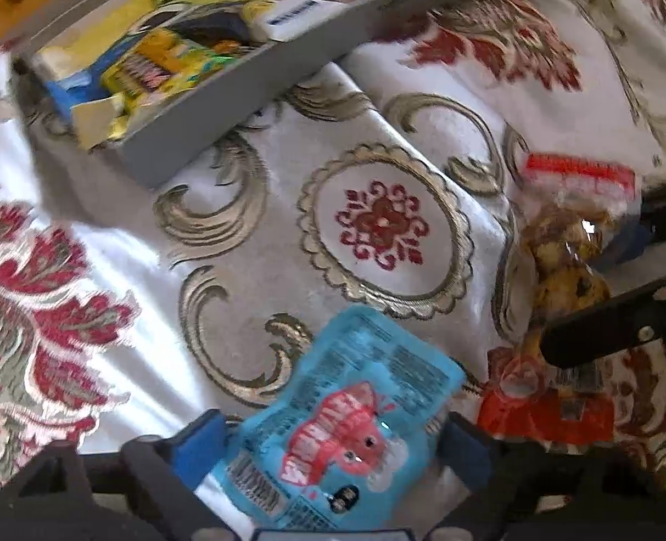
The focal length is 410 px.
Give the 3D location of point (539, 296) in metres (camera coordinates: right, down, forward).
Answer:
(0.088, 0.009, 0.157)

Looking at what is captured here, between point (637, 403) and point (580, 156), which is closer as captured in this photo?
point (637, 403)

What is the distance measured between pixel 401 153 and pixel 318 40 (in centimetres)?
7.7

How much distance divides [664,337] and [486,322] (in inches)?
2.99

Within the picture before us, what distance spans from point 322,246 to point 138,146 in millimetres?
91

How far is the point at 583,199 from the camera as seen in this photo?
16.5cm

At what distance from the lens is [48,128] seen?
18.2 cm

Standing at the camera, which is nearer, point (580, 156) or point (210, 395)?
point (210, 395)

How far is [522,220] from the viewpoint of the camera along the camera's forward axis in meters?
0.168

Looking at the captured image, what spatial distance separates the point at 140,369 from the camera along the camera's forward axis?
144 millimetres

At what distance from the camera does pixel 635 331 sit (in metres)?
0.095

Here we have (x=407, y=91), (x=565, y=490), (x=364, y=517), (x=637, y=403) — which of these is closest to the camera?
(x=565, y=490)

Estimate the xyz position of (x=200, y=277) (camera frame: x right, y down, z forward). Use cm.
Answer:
(-6.0, 0.2, 17.9)

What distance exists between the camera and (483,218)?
0.158 metres

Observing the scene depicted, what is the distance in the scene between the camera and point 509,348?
15.7 centimetres

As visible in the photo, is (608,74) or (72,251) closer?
(72,251)

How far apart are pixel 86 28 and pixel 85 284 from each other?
0.280m

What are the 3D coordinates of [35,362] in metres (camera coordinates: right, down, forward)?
(-0.115, 0.031, 0.123)

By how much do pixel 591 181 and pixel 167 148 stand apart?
0.201 m

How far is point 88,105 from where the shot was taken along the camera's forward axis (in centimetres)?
12.7

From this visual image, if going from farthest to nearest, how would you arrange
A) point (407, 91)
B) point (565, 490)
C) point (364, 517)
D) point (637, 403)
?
point (407, 91), point (637, 403), point (364, 517), point (565, 490)

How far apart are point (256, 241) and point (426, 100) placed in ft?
0.362

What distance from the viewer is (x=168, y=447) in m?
0.095
